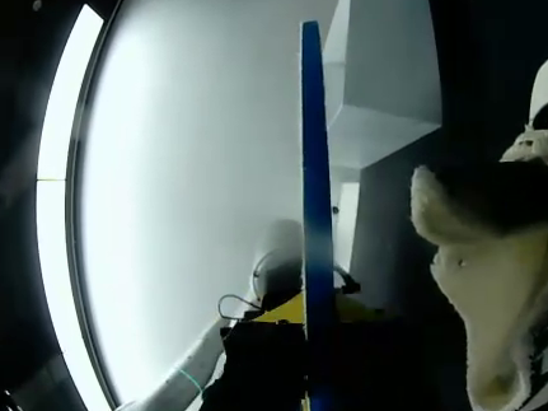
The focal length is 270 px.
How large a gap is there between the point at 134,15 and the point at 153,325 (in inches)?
91.45

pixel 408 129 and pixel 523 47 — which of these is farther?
pixel 408 129

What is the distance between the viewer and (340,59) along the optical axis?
634mm

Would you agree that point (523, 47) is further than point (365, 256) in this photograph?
No

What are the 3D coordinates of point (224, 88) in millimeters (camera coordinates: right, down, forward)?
(-324, -701, 1513)

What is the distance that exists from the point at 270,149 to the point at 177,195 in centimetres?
61.9

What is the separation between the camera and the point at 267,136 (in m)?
1.51

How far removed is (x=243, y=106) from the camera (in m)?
1.51

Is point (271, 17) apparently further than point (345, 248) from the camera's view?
Yes

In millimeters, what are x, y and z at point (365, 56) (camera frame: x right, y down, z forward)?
(111, -194, 295)

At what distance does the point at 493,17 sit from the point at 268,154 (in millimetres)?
1377

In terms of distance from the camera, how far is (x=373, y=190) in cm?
57.3

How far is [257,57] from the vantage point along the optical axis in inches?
58.84

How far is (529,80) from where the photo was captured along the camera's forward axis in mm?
133

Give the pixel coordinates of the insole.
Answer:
(312,216)

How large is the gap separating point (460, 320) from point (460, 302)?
13.5 centimetres

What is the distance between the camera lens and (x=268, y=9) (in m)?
1.48

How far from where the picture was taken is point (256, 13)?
1.49 meters
